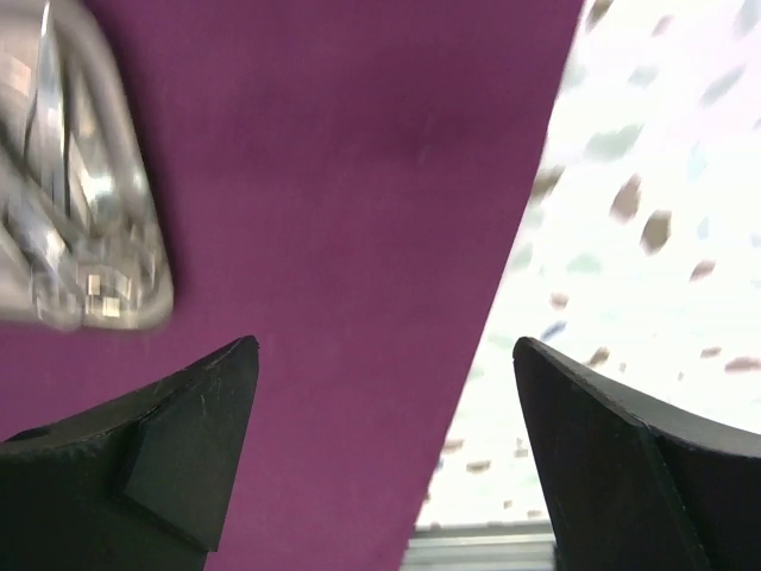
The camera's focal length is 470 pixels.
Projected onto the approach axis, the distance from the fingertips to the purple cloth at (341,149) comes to 3.4 inches.
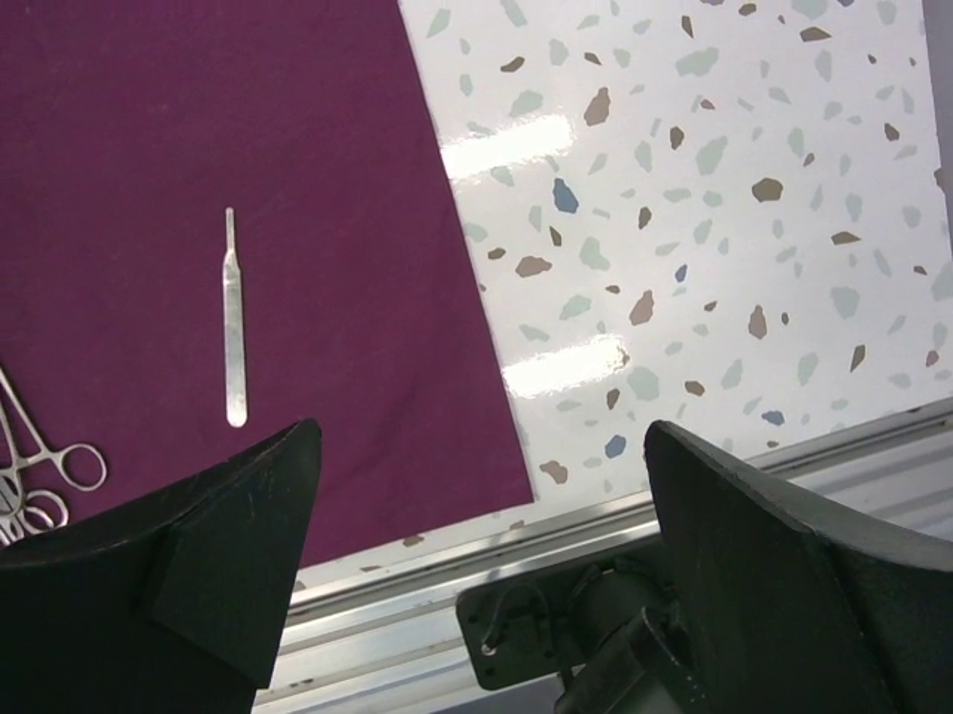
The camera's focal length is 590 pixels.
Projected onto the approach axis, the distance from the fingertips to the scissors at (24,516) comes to 2.7 inches.
